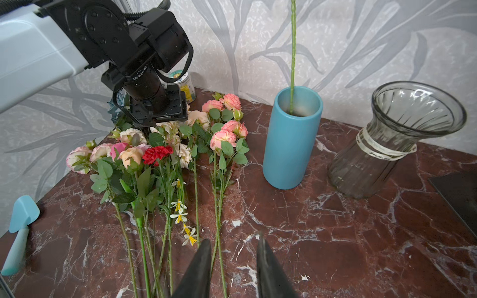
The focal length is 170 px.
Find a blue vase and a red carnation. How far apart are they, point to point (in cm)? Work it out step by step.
Blue vase: pixel (292, 130), depth ≈ 25.6 cm
Red carnation: pixel (156, 152), depth ≈ 40.2 cm
Offset across the image ≈ 27.5 cm
Depth offset = 40.2 - 25.6 = 14.6 cm
Total distance = √(offset across the image² + depth offset²) = √(27.5² + 14.6²) = 31.1 cm
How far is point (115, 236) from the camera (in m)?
0.401
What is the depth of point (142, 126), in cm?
37.4
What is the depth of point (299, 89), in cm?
27.4
